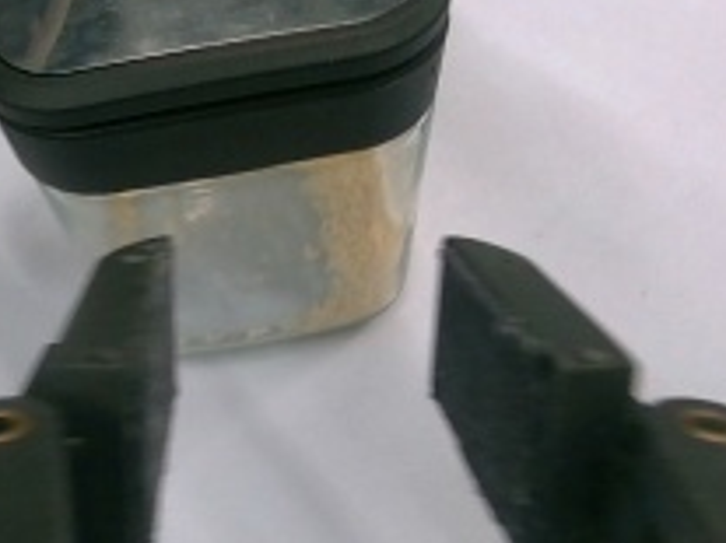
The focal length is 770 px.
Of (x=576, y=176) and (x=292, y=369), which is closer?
(x=292, y=369)

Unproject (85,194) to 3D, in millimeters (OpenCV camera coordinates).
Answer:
(-46, -13, 122)

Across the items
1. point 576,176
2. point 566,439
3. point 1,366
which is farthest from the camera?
point 576,176

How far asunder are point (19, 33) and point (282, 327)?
0.285 feet

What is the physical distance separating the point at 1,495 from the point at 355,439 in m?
0.117

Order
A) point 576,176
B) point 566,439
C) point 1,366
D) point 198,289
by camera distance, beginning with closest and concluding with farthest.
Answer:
point 566,439 < point 198,289 < point 1,366 < point 576,176

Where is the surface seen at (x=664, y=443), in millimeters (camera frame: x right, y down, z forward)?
(26, 15, 73)

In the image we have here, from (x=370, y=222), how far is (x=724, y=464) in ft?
0.291

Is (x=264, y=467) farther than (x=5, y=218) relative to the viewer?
No

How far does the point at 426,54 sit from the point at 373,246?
4.7cm

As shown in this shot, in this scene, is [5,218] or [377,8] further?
[5,218]

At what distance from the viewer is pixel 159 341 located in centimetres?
8.3

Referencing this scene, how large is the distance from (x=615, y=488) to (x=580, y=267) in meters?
0.120

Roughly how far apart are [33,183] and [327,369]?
0.101m

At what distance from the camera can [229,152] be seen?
12.3 cm

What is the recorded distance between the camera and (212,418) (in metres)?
0.171

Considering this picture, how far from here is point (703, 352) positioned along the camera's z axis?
0.599 feet

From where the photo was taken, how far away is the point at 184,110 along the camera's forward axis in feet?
0.373

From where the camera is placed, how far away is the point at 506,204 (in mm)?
203

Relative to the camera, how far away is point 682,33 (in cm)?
23.7

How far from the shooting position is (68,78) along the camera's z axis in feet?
0.359

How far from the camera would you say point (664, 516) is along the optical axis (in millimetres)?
69

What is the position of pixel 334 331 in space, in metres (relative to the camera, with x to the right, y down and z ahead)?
(-0.007, 0.014, 0.183)
